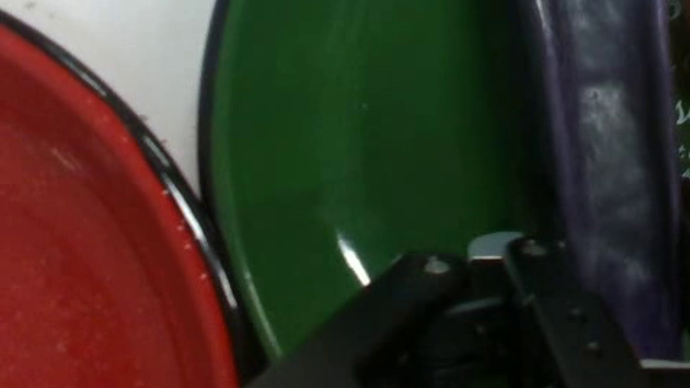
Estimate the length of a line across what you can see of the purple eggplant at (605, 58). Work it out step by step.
Physical span ≈ 2.6 cm
Edges: (533, 65), (669, 52)
Span in the image = √((669 − 533)² + (65 − 52)²) = 137 px
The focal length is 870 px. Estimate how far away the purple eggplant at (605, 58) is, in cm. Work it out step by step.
Distance = focal length × physical span / span in the image = 870 × 2.6 / 137 = 16.5 cm
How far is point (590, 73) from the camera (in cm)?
16.5
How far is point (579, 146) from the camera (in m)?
0.16
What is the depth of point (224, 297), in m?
0.20
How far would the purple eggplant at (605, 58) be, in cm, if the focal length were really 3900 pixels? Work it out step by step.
Distance = focal length × physical span / span in the image = 3900 × 2.6 / 137 = 74.0 cm
